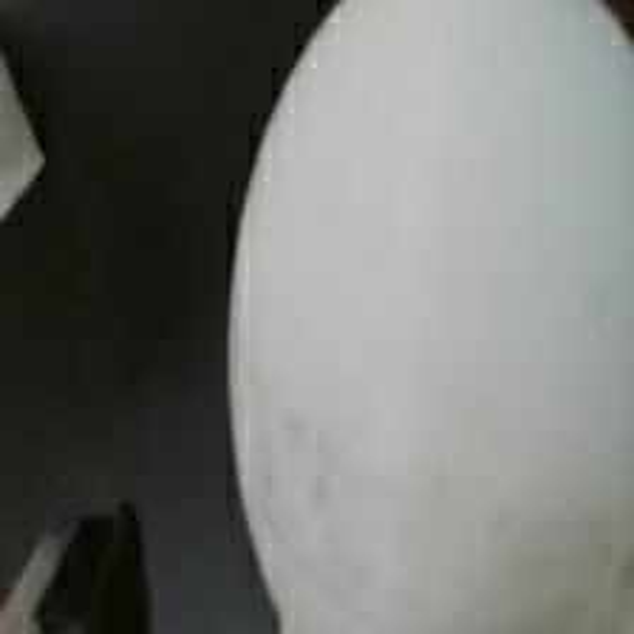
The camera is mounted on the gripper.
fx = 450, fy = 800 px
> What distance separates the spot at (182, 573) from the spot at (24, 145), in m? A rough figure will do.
0.06 meters
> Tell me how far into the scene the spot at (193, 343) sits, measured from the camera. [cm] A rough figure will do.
10 centimeters
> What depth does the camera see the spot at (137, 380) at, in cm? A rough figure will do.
10 centimeters
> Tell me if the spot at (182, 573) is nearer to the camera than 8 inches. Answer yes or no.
yes
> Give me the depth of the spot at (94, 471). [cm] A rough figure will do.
10 centimeters
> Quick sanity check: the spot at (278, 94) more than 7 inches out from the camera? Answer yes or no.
no
